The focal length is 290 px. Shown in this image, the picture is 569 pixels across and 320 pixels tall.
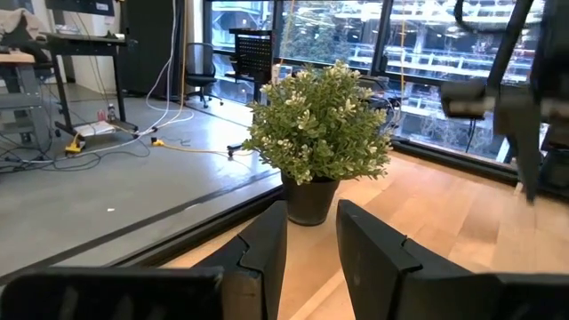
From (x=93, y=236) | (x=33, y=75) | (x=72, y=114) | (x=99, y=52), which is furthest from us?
(x=72, y=114)

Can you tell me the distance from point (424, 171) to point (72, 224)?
1866 millimetres

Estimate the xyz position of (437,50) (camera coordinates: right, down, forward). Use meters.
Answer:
(1.404, -1.057, 2.659)

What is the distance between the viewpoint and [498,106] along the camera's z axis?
0.243 metres

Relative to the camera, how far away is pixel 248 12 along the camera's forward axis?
365.6cm

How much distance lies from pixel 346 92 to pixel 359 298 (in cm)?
28.3

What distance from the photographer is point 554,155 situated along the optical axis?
577 millimetres

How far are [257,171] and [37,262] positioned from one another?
153.4cm

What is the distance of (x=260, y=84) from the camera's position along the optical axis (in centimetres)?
234.7

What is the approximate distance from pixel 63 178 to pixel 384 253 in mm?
2632

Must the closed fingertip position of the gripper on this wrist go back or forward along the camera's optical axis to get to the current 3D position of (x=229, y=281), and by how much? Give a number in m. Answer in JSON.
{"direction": "back", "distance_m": 0.072}

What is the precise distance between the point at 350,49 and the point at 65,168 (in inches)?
114.26

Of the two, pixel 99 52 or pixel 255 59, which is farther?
pixel 99 52

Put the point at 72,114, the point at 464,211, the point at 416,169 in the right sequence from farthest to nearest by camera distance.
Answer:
the point at 72,114 → the point at 416,169 → the point at 464,211

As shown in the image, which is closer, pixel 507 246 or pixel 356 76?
pixel 356 76

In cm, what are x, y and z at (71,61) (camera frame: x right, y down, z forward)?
(-269.7, -127.5, 356.1)

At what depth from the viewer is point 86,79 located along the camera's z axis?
358.3 cm

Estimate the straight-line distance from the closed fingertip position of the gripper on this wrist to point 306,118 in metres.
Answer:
0.207

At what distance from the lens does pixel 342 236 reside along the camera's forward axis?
3.73 inches

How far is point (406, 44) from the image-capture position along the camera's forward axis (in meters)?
2.773

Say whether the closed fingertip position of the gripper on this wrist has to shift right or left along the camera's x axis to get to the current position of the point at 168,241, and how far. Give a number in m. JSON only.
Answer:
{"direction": "left", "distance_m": 0.146}

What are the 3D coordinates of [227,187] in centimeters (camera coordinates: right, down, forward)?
(-45.9, 18.0, 220.7)

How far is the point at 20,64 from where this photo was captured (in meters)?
2.062

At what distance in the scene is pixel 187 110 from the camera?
4.069 m

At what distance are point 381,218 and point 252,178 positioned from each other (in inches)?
77.35

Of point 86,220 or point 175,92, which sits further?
point 175,92

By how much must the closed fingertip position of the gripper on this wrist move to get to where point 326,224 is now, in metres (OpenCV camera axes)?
(0.048, 0.070, 0.313)
